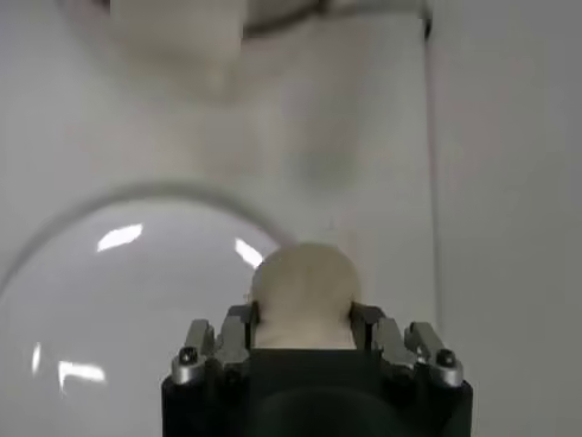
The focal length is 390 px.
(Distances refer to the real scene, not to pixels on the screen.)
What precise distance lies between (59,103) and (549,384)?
558mm

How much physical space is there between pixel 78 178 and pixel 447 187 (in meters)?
0.414

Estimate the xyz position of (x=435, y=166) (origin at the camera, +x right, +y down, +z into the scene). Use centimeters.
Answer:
(18.0, -6.4, 48.7)

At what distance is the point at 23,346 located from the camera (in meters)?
0.352

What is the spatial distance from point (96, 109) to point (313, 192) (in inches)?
9.61

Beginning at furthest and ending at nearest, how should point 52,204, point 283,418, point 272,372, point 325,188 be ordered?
1. point 325,188
2. point 52,204
3. point 272,372
4. point 283,418

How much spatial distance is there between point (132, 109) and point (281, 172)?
0.170m

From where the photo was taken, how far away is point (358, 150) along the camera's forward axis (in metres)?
0.464

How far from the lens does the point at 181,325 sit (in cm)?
39.1

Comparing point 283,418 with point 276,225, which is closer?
point 283,418

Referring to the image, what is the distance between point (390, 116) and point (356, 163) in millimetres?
77

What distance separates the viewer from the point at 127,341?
0.376 metres

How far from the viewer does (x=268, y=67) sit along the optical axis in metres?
0.444

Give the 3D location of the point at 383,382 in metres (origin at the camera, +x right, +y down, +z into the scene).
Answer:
(0.034, 0.061, 0.144)

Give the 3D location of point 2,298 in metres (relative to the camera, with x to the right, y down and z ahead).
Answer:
(-0.265, 0.074, 0.350)

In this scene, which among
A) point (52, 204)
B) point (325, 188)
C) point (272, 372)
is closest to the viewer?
point (272, 372)

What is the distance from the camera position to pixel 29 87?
0.378 meters

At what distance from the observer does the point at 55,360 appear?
0.358m

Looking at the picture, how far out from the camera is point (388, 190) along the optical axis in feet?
1.538

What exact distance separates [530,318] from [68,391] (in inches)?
18.01

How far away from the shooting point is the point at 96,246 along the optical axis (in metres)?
0.376

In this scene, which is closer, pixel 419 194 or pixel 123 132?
pixel 123 132
